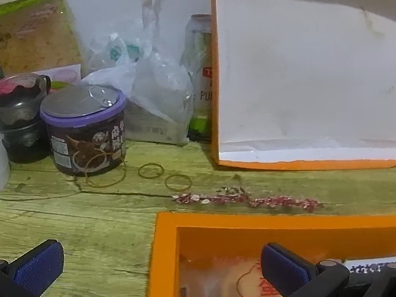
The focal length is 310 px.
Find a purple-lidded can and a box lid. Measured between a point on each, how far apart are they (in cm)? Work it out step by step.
Purple-lidded can: pixel (88, 132), depth ≈ 33.4 cm
Box lid: pixel (326, 66), depth ≈ 36.2 cm
Offset across the image ≈ 32.2 cm
Depth offset = 36.2 - 33.4 = 2.8 cm
Distance = √(offset across the image² + depth offset²) = √(32.2² + 2.8²) = 32.3 cm
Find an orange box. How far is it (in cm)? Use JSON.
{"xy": [161, 230], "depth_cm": 23.0}
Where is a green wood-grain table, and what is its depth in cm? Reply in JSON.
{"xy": [88, 222], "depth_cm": 30.9}
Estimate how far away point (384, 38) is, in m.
0.341
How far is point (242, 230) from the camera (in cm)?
23.1
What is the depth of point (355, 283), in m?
0.081
